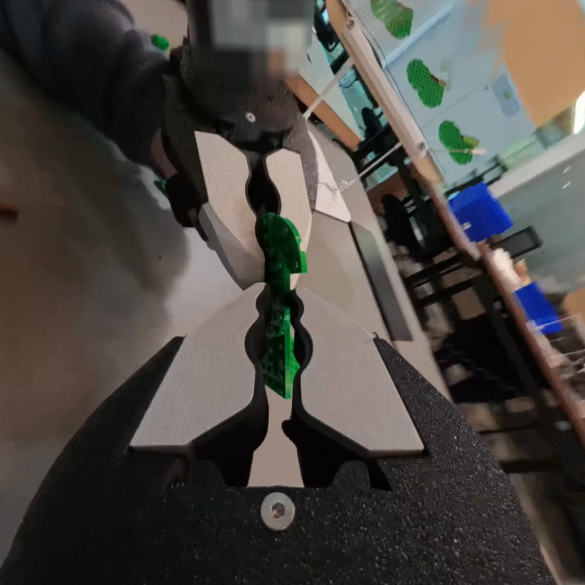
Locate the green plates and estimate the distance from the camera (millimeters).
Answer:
(279, 355), 145 millimeters

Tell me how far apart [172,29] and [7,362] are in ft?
1.539

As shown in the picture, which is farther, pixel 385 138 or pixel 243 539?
pixel 385 138

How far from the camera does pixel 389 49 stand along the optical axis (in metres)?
0.428

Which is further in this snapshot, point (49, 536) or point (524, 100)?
point (524, 100)

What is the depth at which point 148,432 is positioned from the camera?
6.2cm

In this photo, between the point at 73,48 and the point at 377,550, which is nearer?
the point at 377,550

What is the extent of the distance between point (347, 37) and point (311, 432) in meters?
0.539

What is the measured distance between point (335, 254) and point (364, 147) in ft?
6.154

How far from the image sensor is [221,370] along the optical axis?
0.261ft

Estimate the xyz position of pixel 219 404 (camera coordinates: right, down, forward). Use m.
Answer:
(-0.018, 0.028, 0.069)

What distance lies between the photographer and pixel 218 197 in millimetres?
149

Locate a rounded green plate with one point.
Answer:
(280, 244)

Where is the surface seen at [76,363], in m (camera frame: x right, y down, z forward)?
(-0.124, 0.041, 0.158)

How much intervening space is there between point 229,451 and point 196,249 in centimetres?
22.5

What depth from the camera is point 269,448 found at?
223 mm

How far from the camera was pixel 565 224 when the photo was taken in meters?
3.106

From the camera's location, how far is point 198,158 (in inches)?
5.94

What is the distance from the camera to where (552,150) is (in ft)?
10.594
